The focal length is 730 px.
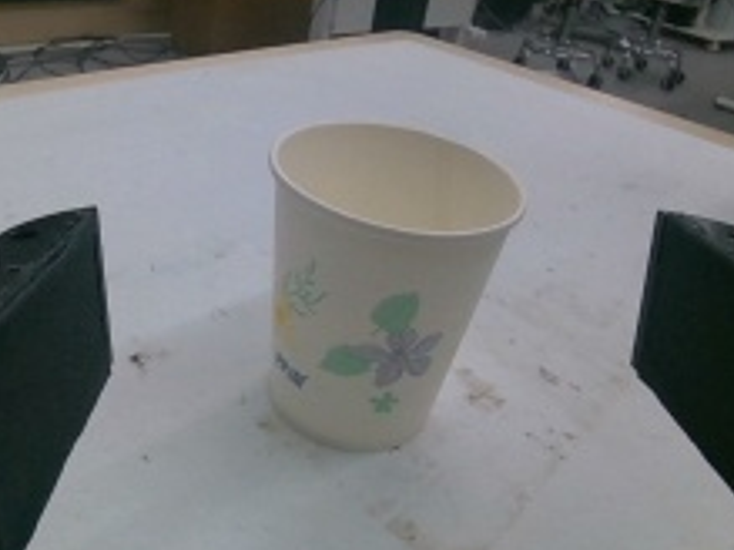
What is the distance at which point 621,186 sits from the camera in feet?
1.48

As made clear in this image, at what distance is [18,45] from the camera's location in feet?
8.34

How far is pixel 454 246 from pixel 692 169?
38.6 cm

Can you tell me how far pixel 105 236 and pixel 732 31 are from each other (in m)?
5.37

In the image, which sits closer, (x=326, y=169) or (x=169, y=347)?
(x=326, y=169)

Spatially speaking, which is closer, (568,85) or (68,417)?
(68,417)

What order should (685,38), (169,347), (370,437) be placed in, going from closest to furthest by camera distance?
1. (370,437)
2. (169,347)
3. (685,38)

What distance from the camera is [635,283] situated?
347mm

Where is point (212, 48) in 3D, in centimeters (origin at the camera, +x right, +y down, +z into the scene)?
(-57.2, -83.7, 262.1)

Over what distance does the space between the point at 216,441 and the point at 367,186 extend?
3.63 inches

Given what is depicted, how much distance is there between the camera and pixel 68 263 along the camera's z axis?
8.5cm

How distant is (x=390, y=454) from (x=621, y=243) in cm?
21.2

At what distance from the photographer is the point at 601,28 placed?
13.663 ft

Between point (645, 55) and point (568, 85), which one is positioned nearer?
point (568, 85)

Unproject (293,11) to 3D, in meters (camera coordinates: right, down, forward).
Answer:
(-0.290, -1.024, 2.777)

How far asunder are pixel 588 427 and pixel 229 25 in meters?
2.62

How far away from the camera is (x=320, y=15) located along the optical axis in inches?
91.78

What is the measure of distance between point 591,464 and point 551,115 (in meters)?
0.37

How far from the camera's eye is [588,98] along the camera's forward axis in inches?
25.72

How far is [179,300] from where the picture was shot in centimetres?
27.1

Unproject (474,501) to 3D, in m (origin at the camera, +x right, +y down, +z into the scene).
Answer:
(0.030, 0.065, 0.215)

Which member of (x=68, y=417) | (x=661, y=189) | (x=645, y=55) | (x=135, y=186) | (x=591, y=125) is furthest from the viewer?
(x=645, y=55)

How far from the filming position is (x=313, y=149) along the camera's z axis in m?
0.22
